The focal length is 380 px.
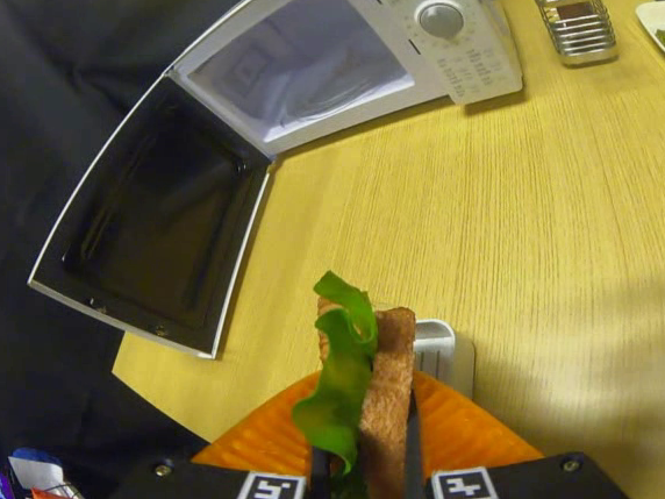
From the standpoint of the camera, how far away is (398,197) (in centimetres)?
38.1

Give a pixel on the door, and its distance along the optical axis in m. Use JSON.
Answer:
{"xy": [151, 219], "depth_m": 0.411}

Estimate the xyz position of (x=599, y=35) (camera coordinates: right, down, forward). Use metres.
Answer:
(0.261, -0.237, 0.239)

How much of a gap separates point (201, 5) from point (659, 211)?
0.920 metres

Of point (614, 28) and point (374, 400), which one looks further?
point (614, 28)

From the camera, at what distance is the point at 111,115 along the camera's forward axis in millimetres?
915

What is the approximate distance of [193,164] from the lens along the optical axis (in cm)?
47.1

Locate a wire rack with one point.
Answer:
(572, 21)

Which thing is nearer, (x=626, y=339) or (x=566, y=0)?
(x=626, y=339)

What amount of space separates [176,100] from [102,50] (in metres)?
0.629

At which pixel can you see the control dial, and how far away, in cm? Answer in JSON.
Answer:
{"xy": [440, 18], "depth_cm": 25.6}

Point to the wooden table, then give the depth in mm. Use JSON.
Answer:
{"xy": [605, 236], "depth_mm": 217}

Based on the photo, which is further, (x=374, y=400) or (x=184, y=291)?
(x=184, y=291)

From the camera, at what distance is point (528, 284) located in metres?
0.246

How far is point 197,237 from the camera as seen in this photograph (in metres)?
0.466

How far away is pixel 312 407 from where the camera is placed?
0.348 ft

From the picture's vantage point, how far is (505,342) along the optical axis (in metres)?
0.239

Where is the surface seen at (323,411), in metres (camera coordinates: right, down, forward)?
(-0.004, 0.057, 0.106)

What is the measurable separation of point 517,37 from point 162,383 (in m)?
0.783

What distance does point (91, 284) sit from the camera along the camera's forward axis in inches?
13.21

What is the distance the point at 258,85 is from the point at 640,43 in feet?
1.621
